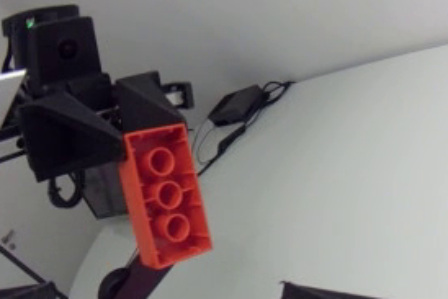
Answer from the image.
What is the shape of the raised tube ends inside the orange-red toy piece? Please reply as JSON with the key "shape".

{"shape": "round"}

What width must the gripper clear to close on the red brick seen at (167, 195) in m?

The breadth of the red brick seen at (167, 195) is about 0.036 m.

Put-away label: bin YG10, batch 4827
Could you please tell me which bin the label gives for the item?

Bin YG10

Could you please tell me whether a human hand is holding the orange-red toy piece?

No, no human hand is holding it.

Determine the length of the red brick seen at (167, 195). Give it in m.

The real-world length of the red brick seen at (167, 195) comes to approximately 0.065 m.

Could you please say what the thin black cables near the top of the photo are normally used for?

Carrying power or data

